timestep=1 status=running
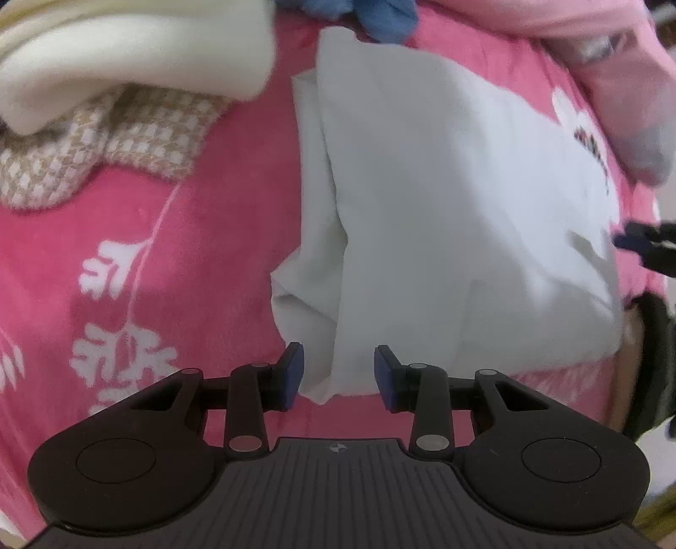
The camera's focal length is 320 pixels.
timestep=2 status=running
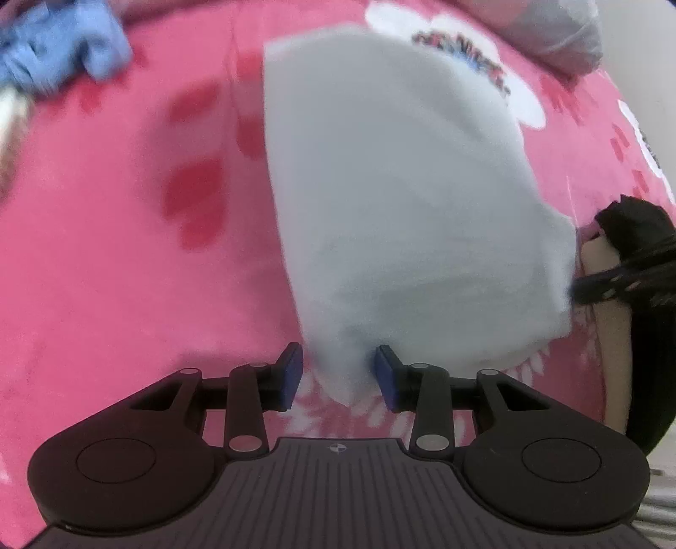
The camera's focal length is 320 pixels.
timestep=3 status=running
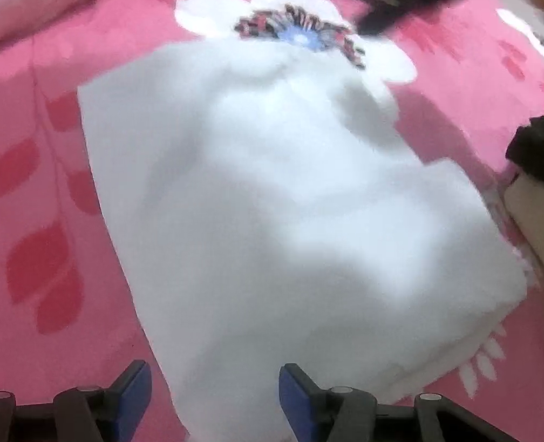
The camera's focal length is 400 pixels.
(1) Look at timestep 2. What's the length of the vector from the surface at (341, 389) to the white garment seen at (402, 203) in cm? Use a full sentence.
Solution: The actual distance between the surface at (341, 389) and the white garment seen at (402, 203) is close to 11.3 cm.
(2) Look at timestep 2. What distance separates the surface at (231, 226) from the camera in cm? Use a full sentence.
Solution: The depth of the surface at (231, 226) is 20.0 cm.
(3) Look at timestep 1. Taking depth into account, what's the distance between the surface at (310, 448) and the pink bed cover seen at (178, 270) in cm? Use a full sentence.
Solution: Measured point to point, the surface at (310, 448) and the pink bed cover seen at (178, 270) are 14.2 cm apart.
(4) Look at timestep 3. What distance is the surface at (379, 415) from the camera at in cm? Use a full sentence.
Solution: The scene depth at the surface at (379, 415) is 9.1 cm.
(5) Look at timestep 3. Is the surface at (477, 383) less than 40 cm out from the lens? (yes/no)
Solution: Yes
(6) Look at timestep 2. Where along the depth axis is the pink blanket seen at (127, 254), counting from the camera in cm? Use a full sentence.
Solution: The camera is separated from the pink blanket seen at (127, 254) by 18.0 cm.
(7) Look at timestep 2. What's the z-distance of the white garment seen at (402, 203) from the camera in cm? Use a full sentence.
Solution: In camera coordinates, the white garment seen at (402, 203) has a depth of 18.2 cm.
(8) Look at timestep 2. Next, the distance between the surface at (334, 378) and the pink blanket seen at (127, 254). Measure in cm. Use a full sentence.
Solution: Measured point to point, the surface at (334, 378) and the pink blanket seen at (127, 254) are 16.1 cm apart.
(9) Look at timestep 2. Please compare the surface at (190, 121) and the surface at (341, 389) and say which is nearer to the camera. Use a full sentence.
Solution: Of the surface at (190, 121) and the surface at (341, 389), the shallower in depth is the surface at (341, 389).
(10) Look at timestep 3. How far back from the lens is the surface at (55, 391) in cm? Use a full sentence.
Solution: Along the camera's viewing axis, the surface at (55, 391) is 18.0 cm out.
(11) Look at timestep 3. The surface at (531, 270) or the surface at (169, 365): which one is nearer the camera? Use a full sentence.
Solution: Looking at the surface at (531, 270) and the surface at (169, 365), what sits nearer the lens is the surface at (169, 365).
